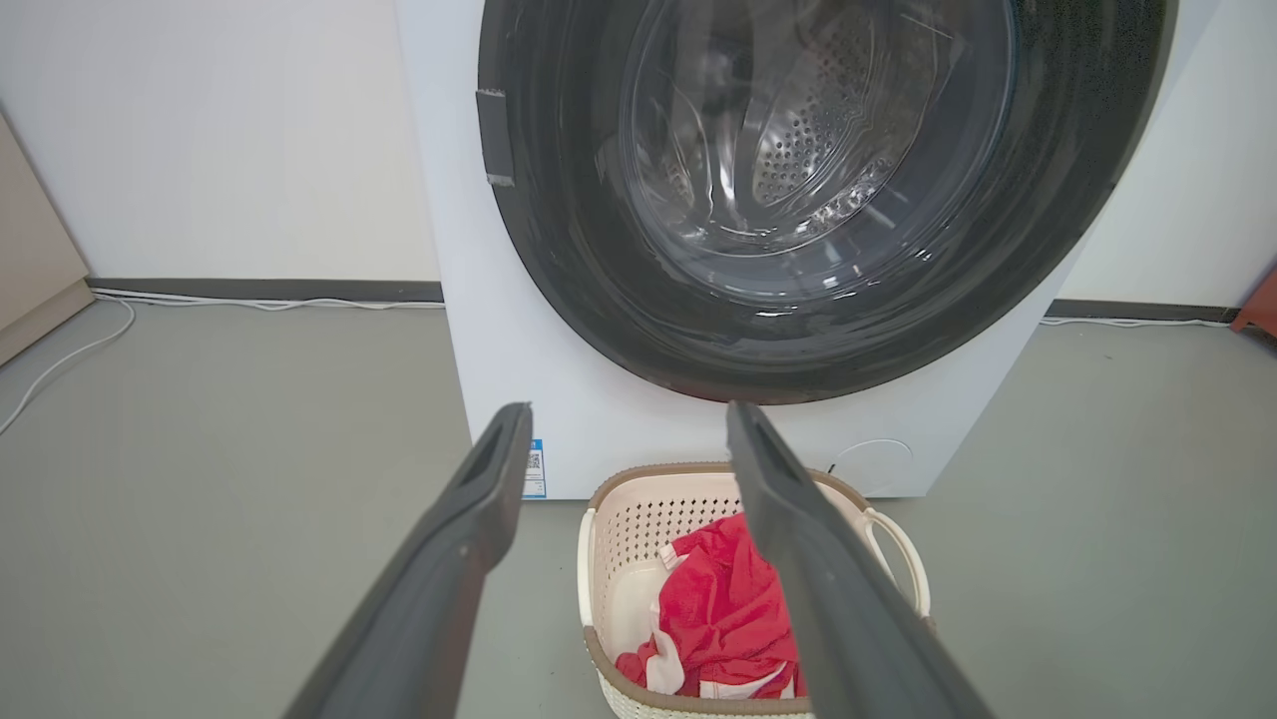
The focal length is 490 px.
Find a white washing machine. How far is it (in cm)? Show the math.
Pixel: (769, 191)
Edges: (437, 249), (1078, 249)
Size in the image = 1078 - 437 = 641 px
Actual size ≈ 56.6 cm
Depth = focal length * actual size / size in the image = 490 * 56.6 / 641 = 43.3 cm
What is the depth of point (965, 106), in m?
0.396
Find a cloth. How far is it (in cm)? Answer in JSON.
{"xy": [720, 650], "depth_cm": 45.7}
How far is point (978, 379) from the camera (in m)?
0.560
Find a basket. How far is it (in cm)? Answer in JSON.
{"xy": [658, 500], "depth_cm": 56.2}
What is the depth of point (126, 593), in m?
0.549
